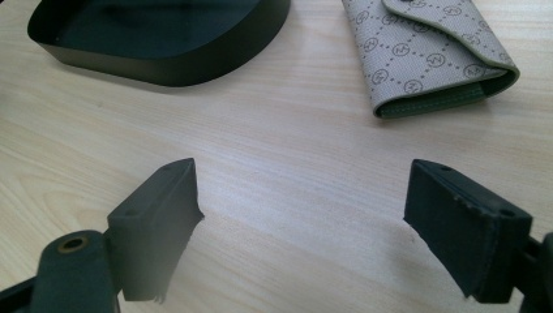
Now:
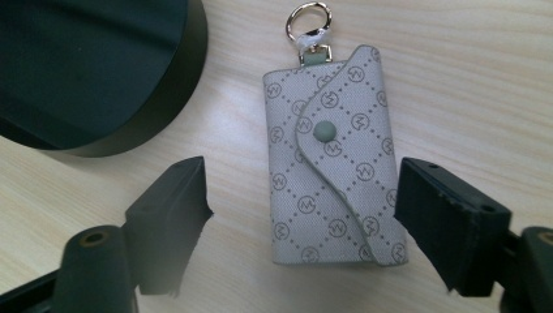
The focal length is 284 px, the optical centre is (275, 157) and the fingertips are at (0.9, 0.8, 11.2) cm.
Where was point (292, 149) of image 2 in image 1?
[379, 19]
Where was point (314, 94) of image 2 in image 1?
out of view
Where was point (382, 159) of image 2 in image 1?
[466, 3]
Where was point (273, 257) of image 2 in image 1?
[373, 105]
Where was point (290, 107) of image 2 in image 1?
out of view
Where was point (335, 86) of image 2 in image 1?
out of view
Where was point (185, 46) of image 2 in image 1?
out of view
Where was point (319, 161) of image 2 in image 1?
[408, 11]
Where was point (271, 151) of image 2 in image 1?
[359, 30]
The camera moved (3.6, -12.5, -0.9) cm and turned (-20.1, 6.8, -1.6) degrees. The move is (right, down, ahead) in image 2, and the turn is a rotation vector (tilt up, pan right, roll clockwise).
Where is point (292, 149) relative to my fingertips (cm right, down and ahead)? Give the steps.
In image 1: (379, 19)
Lens distortion: small
Without the rotation = (379, 19) rotated by (20.1, -6.8, 1.6) degrees = (372, -123)
Parallax in y = -123 - 149 = -272 px
Pixels from centre = -123 - 157 = -280 px
Depth = (focal length · move down - pixels from centre · move ahead) / parallax = (284 · (-12.5) - (-280) · (-0.9)) / (-272) = (-3550 - 252) / (-272) = -3802 / (-272) = 14.0 cm
Right of the camera = (x - centre x) · depth / focal length = (292 - 275) · 14.0 / 284 = 0.8 cm
Down from the camera = (y - centre y) · depth / focal length = (149 - 157) · 14.0 / 284 = -0.4 cm
Offset = (right, down, depth) - fingertips = (0.8, -0.4, 14.0) - (0.9, 0.8, 11.2) = (-0.1, -1.2, 2.8) cm
Between the fingers? no
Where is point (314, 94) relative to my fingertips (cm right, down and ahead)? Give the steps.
In image 1: out of view, so can't triangulate
Depth by eye ≈ 13.7 cm
Right of the camera = (x - centre x) · depth / focal length = (314 - 275) · 13.7 / 284 = 1.9 cm
Down from the camera = (y - centre y) · depth / focal length = (94 - 157) · 13.7 / 284 = -3.0 cm
Offset = (right, down, depth) - fingertips = (1.9, -3.0, 13.7) - (0.9, 0.8, 11.2) = (1.0, -3.8, 2.5) cm
Between the fingers? no
